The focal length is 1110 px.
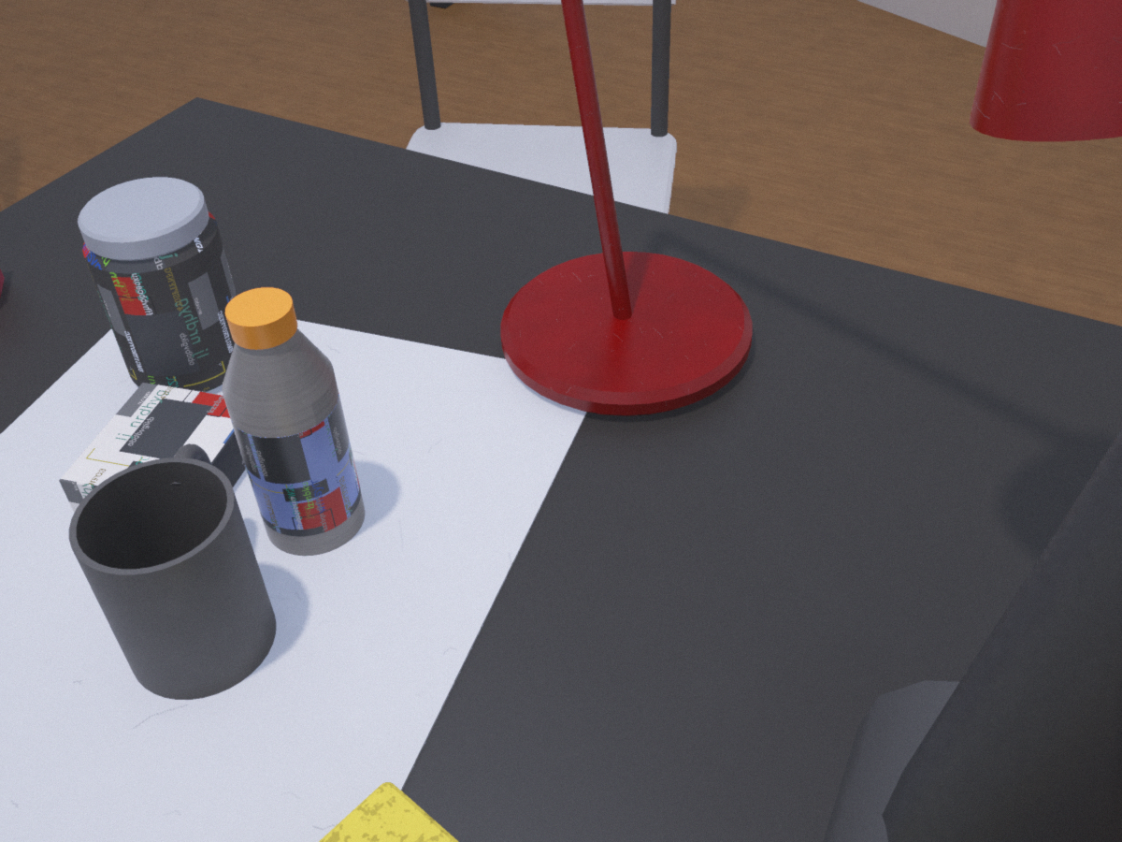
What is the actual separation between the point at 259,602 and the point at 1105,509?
392 millimetres

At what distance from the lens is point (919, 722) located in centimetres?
33.8

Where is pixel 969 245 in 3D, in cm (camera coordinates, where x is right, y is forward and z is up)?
(86.8, 235.3, 37.3)

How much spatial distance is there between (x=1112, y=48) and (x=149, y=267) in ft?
1.57

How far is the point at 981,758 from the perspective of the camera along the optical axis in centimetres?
25.9

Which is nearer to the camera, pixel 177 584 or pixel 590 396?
pixel 177 584

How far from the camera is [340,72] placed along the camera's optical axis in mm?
3128

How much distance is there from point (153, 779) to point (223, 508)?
0.397 feet

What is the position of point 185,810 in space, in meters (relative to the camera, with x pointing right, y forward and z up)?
(-0.159, 0.468, -0.165)

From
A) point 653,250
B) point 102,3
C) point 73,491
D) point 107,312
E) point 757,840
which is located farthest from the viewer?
point 102,3

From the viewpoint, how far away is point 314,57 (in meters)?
3.21

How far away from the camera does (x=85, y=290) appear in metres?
0.77

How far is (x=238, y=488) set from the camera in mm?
612

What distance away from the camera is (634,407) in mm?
635

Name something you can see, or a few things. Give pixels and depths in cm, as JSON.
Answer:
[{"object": "jar", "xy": [162, 281], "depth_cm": 61.4}]

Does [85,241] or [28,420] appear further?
[28,420]

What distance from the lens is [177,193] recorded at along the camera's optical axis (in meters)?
0.63

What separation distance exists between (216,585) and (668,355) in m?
0.30
